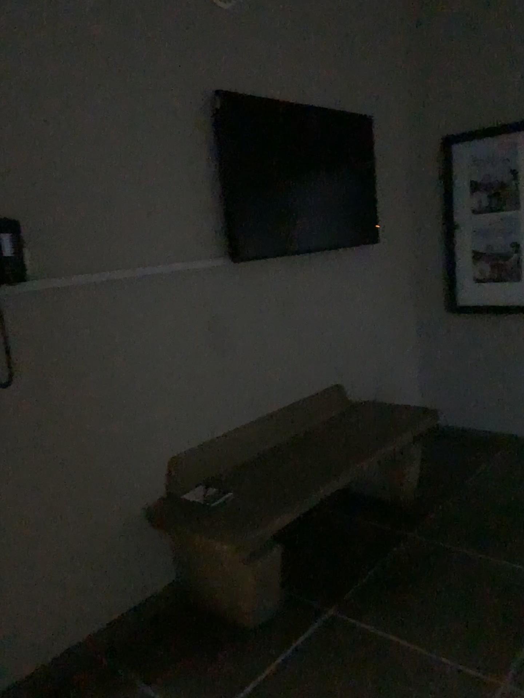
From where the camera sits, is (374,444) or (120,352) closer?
(120,352)

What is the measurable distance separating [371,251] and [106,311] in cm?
199

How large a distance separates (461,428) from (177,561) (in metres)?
2.33

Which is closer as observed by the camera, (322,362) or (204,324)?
(204,324)

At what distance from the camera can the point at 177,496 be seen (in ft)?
7.86

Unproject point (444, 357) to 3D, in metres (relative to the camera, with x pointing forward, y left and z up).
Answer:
(4.00, -1.27, -0.11)

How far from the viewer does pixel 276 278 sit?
2.96m

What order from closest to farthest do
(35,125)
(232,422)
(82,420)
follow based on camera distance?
(35,125) → (82,420) → (232,422)

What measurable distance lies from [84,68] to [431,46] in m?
2.46

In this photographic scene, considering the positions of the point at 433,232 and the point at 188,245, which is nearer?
the point at 188,245

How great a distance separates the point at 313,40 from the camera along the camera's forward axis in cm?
310

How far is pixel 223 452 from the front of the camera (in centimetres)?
267

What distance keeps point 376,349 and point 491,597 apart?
5.74 ft

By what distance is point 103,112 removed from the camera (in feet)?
7.09

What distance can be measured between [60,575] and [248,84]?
2262mm

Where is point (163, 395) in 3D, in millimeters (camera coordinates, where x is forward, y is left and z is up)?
(2451, 411, -229)

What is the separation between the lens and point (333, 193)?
3154 mm

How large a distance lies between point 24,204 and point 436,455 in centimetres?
284

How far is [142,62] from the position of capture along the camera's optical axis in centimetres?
227

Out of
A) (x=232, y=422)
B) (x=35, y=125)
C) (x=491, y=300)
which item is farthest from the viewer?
(x=491, y=300)

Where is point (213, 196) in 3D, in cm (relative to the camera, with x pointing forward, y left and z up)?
(260, 21, 65)

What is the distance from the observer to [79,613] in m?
2.18

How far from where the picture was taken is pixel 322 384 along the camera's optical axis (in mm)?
3303
